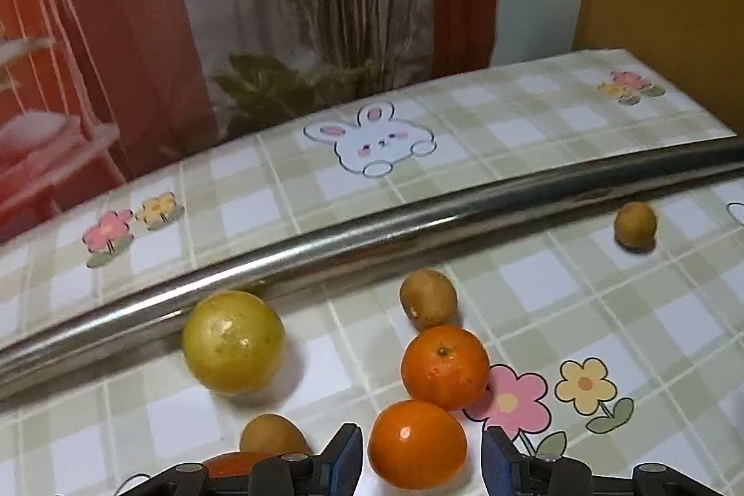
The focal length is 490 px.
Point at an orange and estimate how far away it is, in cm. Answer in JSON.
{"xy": [419, 445], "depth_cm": 16.9}
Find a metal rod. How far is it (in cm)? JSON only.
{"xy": [365, 242], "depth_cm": 22.9}
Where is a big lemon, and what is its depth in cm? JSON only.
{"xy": [233, 338], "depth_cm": 18.4}
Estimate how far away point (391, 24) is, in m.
0.478
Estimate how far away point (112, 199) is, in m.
0.290
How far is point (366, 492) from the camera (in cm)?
18.5
